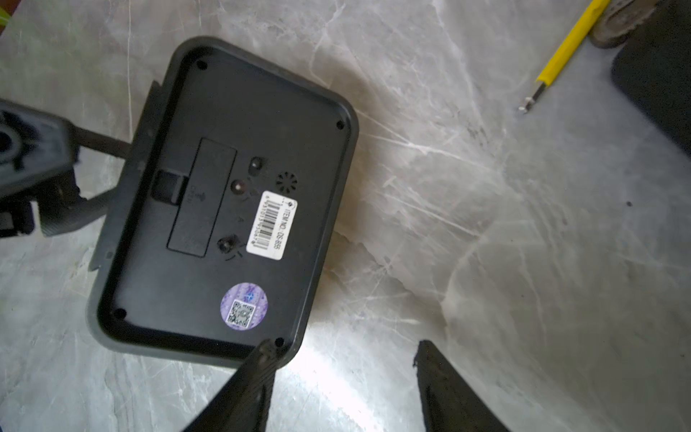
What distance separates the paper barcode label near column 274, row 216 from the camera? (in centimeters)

Approx. 13.6 centimeters.

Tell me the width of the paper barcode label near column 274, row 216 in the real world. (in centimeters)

Approx. 2.0 centimeters.

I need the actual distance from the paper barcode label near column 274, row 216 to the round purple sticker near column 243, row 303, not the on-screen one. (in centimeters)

Approx. 4.6 centimeters.

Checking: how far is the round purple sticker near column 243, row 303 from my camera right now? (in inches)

Approx. 5.1 inches.

